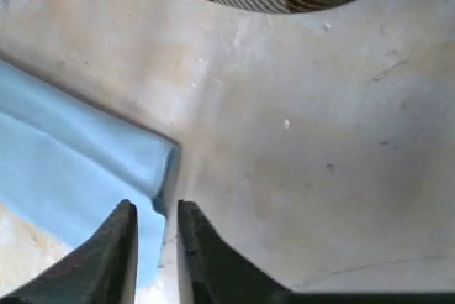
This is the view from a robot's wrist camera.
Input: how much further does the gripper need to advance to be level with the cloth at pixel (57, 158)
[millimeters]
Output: 50 mm in the pointing direction.
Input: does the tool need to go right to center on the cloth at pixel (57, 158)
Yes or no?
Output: No.
